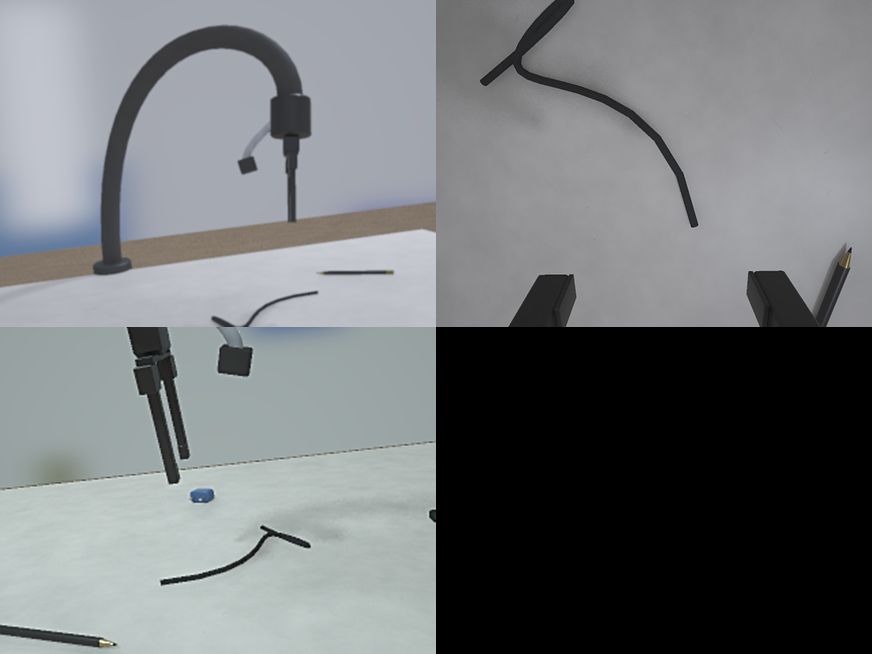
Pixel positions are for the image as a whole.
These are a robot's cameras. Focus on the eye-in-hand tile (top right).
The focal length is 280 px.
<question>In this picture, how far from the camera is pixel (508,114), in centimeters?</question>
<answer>Approx. 23.8 cm</answer>
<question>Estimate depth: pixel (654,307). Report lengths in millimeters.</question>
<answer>Approx. 253 mm</answer>
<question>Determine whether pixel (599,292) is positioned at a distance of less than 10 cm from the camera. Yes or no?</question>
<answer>No</answer>
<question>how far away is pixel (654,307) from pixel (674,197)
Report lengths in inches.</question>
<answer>Approx. 4.1 in</answer>
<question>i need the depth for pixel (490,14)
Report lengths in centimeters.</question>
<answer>Approx. 22.3 cm</answer>
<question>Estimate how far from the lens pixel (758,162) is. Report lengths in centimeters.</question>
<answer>Approx. 21.2 cm</answer>
